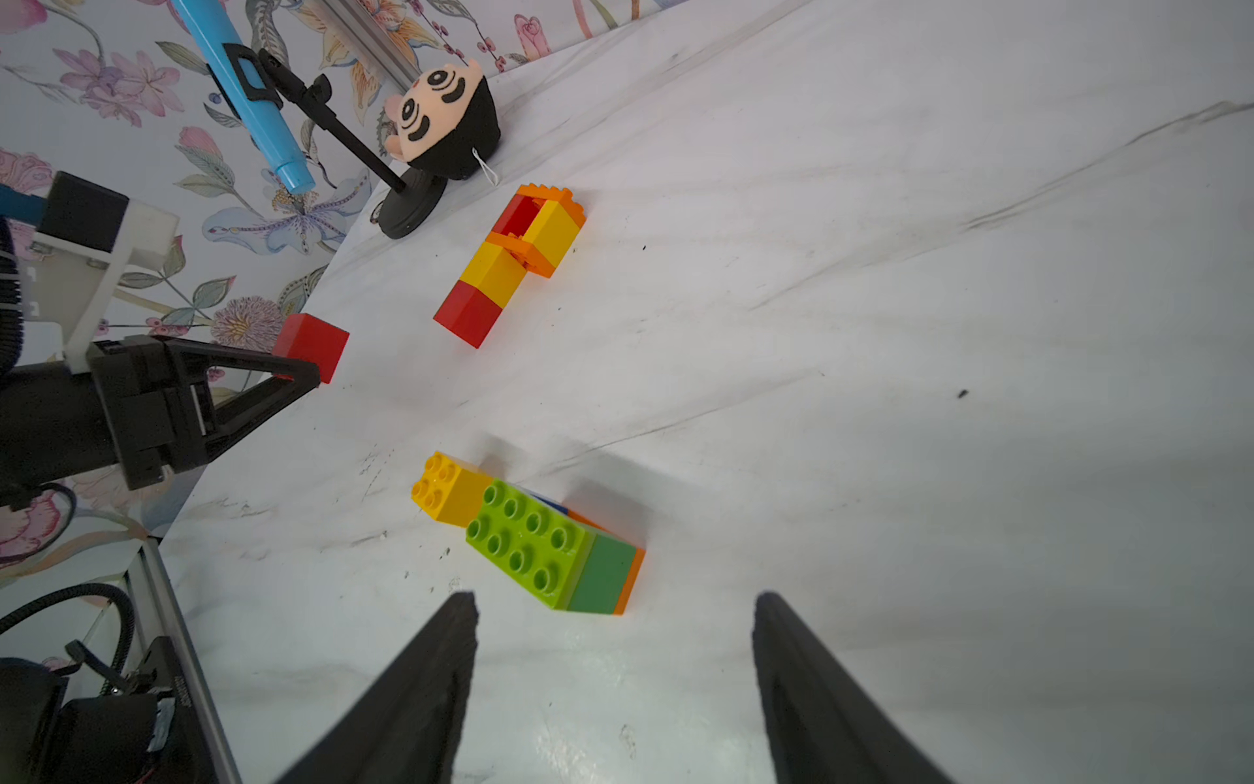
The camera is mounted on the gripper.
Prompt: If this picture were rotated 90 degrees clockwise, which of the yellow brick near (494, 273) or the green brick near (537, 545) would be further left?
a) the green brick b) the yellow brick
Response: a) the green brick

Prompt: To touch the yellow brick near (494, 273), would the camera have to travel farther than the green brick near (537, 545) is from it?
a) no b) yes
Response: b) yes

